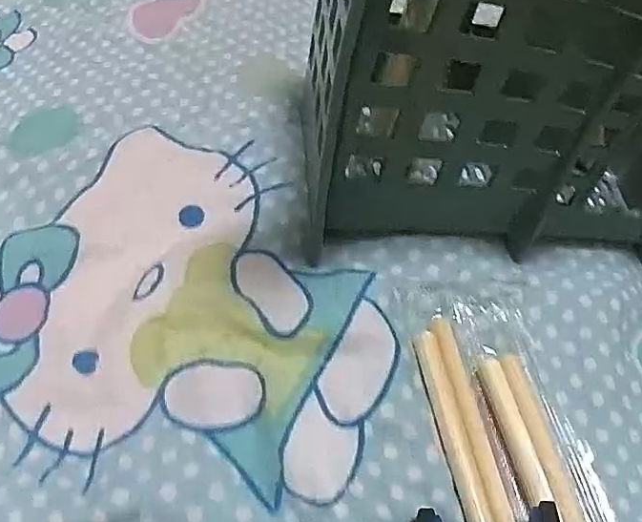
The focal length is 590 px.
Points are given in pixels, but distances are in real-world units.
Distance between the spot at pixel 582,191 and the spot at pixel 76,49 please
A rough figure will do.
Straight line: 0.18 meters.
How far does the spot at pixel 470,373 sit from the spot at pixel 388,179? A rough figure will do.
Estimated: 0.05 meters.
Please tell me the depth of the spot at pixel 76,49 as seen from the camera. A rough figure will do.
0.20 meters.
